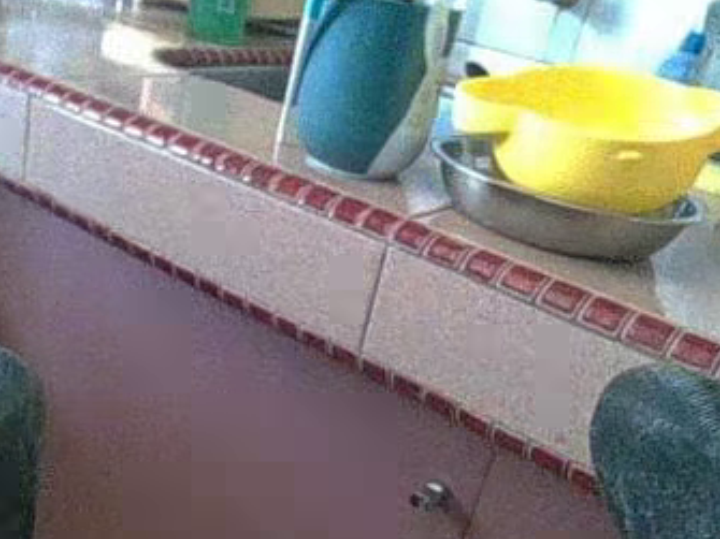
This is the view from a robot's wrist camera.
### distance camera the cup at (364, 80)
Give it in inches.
18.8 inches

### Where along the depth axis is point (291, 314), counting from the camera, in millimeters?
473 millimeters

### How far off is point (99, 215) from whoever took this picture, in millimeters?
547 millimeters

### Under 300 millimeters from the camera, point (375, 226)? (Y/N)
N

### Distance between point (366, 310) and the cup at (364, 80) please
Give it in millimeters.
126 millimeters

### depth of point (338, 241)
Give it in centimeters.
44.7 centimeters

